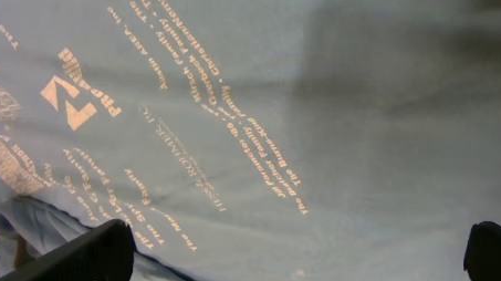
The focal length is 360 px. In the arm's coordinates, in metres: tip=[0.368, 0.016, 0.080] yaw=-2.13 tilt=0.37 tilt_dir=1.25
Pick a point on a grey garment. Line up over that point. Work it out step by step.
Grey garment: at (425, 39)
Where the gripper would land: (367, 96)
Error right in the picture ≈ 0.020 m
Error up in the picture ≈ 0.030 m
Picture right, in the arm's axes = (cos(yaw), sin(yaw)) = (cos(-2.13), sin(-2.13)) = (-0.531, -0.848)
Picture up, in the arm's axes = (-sin(yaw), cos(yaw)) = (0.848, -0.531)
Move = error right * picture right + error up * picture up = 0.020 * (-0.531, -0.848) + 0.030 * (0.848, -0.531) = (0.015, -0.033) m
New position = tip + move = (0.368, 0.016) + (0.015, -0.033) = (0.383, -0.017) m
Distance to move = sqrt(0.015^2 + (-0.033)^2) = 0.036 m
Already lined up (within 0.02 m)? 0.036 >= 0.02, so no
